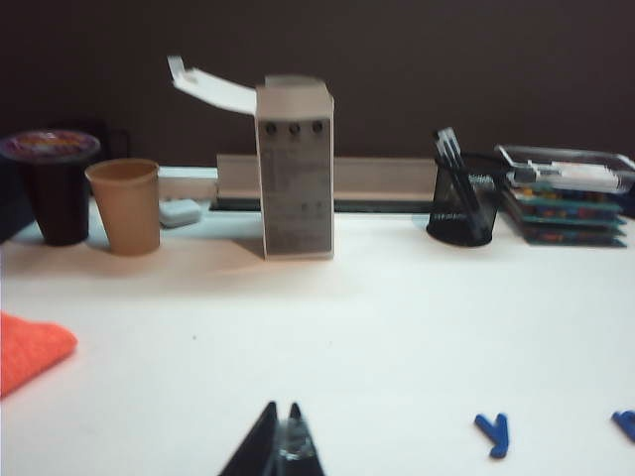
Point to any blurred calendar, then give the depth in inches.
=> not found
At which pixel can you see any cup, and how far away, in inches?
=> [123, 206], 18.8 inches
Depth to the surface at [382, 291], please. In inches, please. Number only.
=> 18.4
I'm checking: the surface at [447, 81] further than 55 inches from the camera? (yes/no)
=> no
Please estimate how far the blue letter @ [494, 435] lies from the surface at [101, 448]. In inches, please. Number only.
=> 10.0
